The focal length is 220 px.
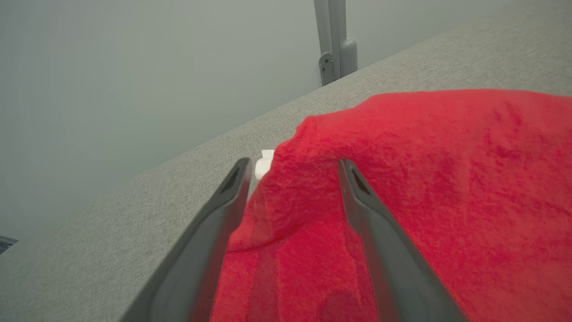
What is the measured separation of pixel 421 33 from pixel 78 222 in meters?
0.775

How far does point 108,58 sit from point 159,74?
83 millimetres

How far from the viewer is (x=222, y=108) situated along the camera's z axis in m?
0.519

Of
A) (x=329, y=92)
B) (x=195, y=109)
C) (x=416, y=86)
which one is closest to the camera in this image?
(x=416, y=86)

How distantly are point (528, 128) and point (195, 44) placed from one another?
0.461 metres

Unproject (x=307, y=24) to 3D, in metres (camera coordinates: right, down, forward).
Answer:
(0.047, -0.267, 0.449)

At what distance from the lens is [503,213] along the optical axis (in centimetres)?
10.8

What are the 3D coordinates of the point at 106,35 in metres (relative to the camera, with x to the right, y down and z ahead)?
(-0.298, -0.197, 0.350)

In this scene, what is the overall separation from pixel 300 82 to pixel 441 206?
18.69 inches

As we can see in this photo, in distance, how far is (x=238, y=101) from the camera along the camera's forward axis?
0.522m

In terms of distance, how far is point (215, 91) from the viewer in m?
0.485

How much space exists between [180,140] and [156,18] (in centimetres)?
27.0

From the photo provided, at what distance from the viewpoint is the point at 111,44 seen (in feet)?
1.186

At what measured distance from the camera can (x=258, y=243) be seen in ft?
0.434

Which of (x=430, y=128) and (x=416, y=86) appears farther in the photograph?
(x=416, y=86)

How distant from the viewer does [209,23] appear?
390 millimetres

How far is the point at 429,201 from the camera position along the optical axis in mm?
117

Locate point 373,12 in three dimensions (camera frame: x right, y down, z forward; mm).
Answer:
(200, -319, 484)

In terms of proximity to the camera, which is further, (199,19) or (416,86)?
(199,19)

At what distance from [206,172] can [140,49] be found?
1.052 feet

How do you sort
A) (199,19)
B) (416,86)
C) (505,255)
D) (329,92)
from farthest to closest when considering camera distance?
(199,19) → (329,92) → (416,86) → (505,255)

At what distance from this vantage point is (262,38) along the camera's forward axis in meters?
0.438

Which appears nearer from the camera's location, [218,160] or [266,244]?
[266,244]
